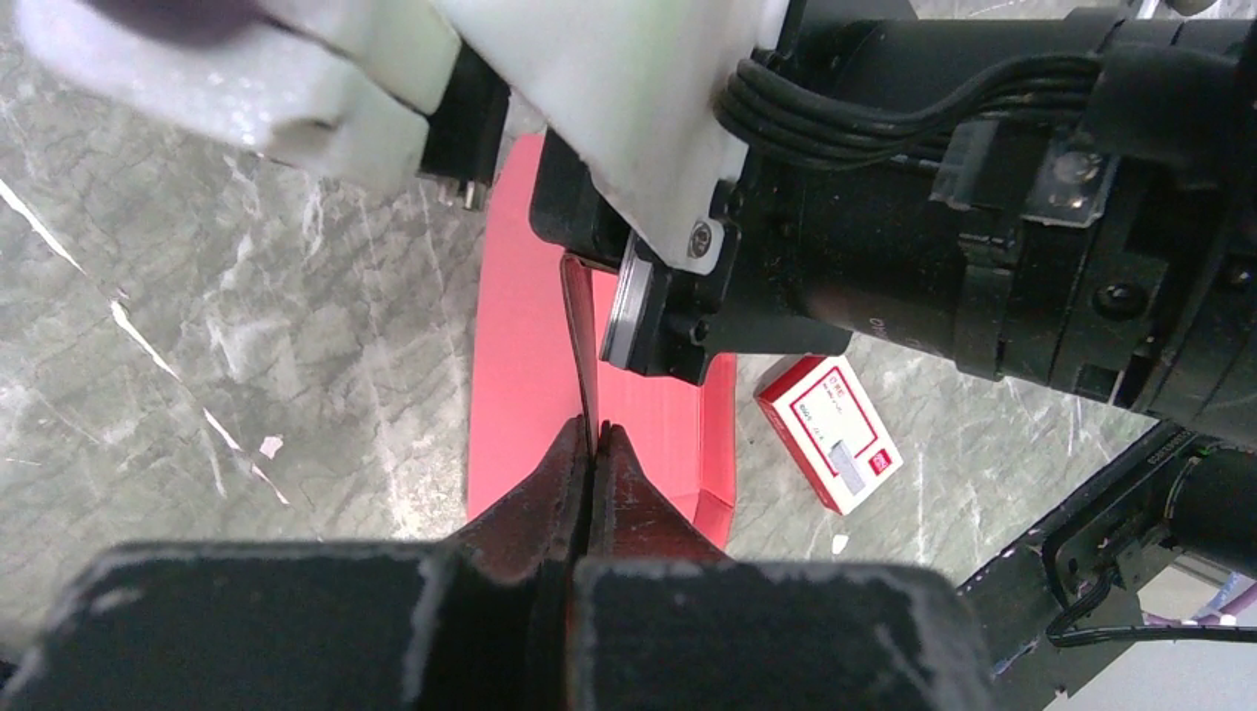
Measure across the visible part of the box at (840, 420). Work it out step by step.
True span ≈ 4.0 cm
Endpoints: (790, 453), (870, 402)
Apparent span = √((870 - 790)² + (453 - 402)²) = 95 px
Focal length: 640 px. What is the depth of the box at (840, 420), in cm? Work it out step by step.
Distance = focal length × true span / apparent span = 640 × 4.0 / 95 = 26.9 cm
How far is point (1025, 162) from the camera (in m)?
0.085
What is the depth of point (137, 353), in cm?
19.8
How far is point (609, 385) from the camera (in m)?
0.248
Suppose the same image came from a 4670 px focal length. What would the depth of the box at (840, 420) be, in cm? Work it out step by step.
Distance = focal length × true span / apparent span = 4670 × 4.0 / 95 = 196.6 cm
